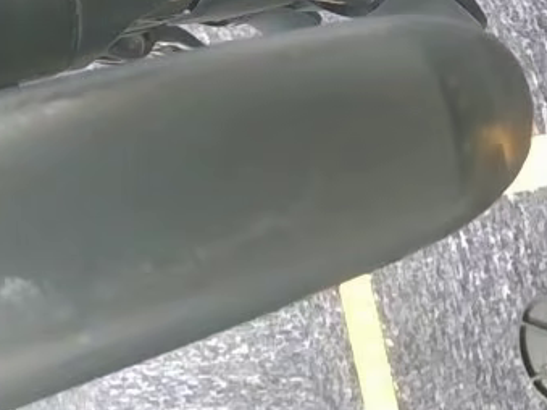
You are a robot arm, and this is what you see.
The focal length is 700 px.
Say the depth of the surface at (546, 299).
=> roughly 23.4 in
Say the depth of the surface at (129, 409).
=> roughly 41.0 in
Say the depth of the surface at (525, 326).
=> roughly 24.0 in
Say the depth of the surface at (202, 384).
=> roughly 36.6 in
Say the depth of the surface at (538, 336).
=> roughly 23.7 in
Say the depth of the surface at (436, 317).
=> roughly 26.7 in
